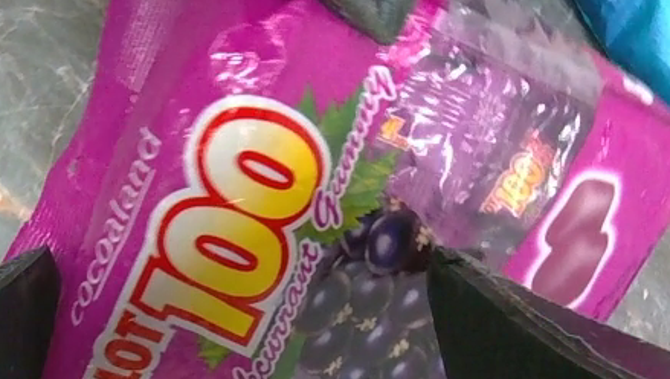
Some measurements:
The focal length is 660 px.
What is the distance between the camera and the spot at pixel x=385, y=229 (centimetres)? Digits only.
13.6

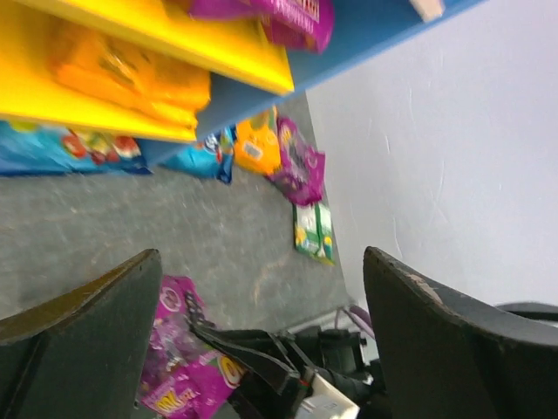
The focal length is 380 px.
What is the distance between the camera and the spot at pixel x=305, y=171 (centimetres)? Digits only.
77.6

